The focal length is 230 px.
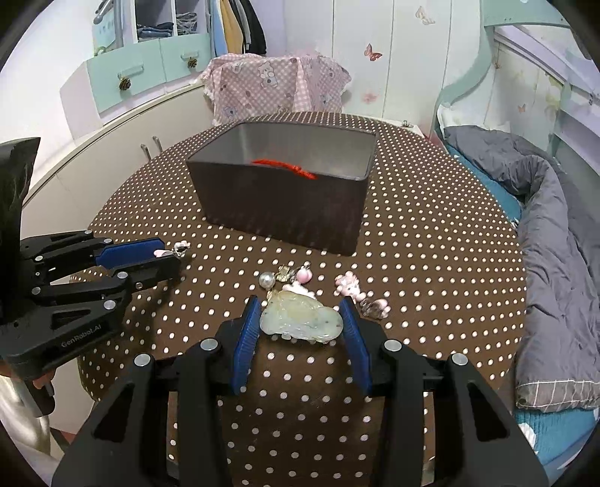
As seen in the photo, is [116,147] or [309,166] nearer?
[309,166]

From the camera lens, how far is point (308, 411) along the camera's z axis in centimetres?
10.1

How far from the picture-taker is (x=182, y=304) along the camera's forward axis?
148 mm

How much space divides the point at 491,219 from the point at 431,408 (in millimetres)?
220

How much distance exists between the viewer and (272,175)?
143mm

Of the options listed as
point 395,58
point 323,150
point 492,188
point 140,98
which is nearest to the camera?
point 323,150

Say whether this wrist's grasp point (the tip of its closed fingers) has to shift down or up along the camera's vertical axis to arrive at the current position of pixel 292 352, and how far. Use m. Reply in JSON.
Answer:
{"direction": "down", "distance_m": 0.027}

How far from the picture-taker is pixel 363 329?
0.286ft

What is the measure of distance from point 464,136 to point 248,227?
1352 mm

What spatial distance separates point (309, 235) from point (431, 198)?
0.155 m

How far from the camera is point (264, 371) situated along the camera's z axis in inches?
4.62

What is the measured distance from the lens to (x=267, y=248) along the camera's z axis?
7.19 inches

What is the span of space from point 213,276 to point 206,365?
0.106 meters

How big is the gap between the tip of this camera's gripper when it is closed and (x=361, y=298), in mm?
42

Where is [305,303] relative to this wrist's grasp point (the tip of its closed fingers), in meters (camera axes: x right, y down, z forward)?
(0.002, -0.006, -0.013)

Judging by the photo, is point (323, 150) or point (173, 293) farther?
point (323, 150)

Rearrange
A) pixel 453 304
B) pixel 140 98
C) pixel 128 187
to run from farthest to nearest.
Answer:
pixel 140 98, pixel 128 187, pixel 453 304

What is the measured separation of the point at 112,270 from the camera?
10.6cm

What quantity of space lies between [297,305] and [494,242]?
0.215 metres

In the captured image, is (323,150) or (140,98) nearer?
(323,150)

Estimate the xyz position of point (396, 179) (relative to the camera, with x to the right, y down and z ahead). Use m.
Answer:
(0.114, -0.076, 0.247)

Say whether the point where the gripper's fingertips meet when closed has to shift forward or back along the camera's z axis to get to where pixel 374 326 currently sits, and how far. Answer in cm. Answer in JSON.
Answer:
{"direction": "back", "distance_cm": 4.0}

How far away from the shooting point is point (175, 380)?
0.197 ft

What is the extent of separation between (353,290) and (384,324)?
0.100 feet

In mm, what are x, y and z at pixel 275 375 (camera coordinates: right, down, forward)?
(-13, 74, 116)

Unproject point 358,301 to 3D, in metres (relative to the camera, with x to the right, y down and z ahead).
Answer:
(0.038, 0.036, 0.143)

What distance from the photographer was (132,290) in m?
0.109
